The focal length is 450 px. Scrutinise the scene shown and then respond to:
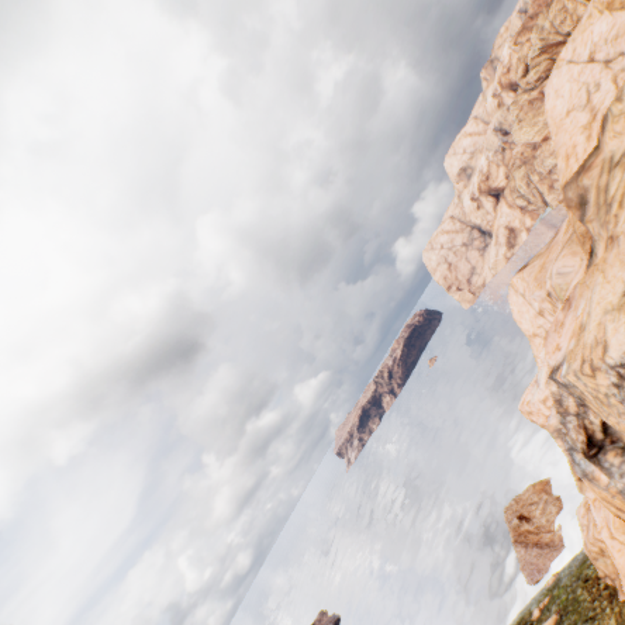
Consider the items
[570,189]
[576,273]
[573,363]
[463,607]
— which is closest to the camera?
[573,363]

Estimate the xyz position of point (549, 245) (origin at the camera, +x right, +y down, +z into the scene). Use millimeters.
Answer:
(23203, -6170, 43497)

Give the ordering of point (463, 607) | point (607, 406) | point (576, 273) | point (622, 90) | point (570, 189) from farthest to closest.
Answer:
point (463, 607), point (576, 273), point (570, 189), point (622, 90), point (607, 406)

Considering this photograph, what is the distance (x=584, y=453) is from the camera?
60.3ft

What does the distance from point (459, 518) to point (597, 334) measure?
69.8 m

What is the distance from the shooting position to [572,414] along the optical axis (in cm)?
1884

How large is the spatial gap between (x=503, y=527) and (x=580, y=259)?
1708 inches

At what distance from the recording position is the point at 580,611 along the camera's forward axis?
111 feet

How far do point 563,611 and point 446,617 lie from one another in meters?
27.7

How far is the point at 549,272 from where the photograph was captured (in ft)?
126

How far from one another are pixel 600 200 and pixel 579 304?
11.1 m

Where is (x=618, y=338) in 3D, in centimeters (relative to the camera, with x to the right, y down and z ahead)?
(1003, 92, 1413)

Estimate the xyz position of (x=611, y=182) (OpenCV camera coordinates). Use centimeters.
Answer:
(1654, -696, 2486)

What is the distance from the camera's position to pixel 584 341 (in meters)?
16.0

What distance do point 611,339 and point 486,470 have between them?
6930 cm

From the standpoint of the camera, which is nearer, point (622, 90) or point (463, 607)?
point (622, 90)

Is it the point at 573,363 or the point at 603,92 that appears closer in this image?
the point at 573,363

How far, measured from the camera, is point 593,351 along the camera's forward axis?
15.2 m

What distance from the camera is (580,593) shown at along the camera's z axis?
3582 cm

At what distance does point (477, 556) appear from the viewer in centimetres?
6026

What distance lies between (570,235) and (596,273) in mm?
20536

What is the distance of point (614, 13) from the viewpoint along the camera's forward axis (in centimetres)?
3234

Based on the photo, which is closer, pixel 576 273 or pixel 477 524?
pixel 576 273
